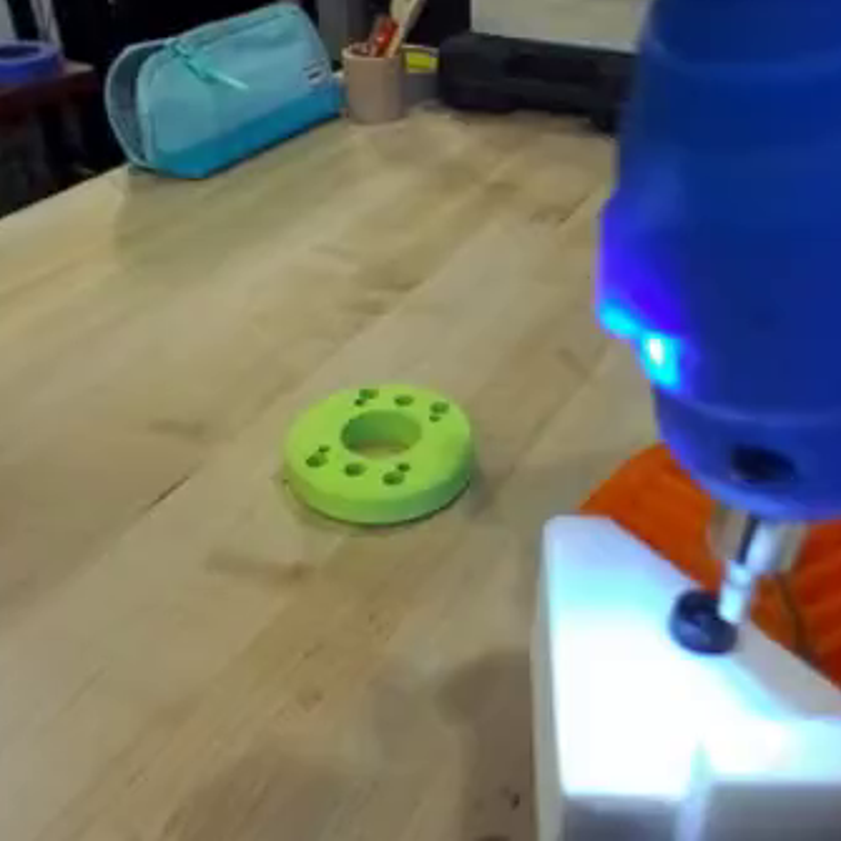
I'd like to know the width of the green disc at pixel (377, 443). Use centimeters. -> Roughly 8.5 cm.
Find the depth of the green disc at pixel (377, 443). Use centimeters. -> Roughly 44.6 cm.
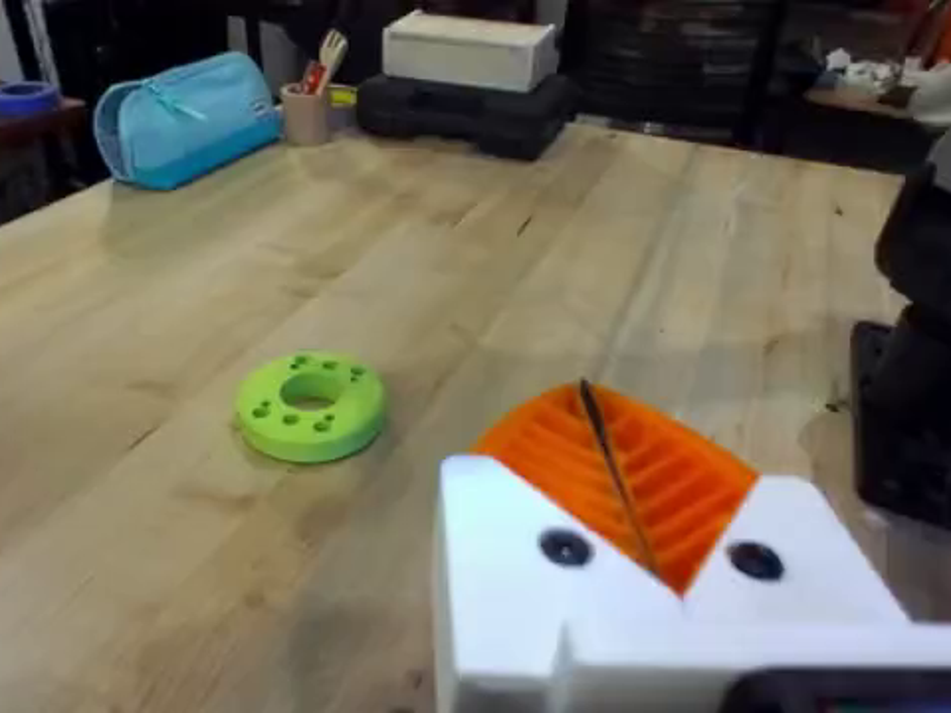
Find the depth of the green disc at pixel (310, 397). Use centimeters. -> Roughly 44.7 cm.
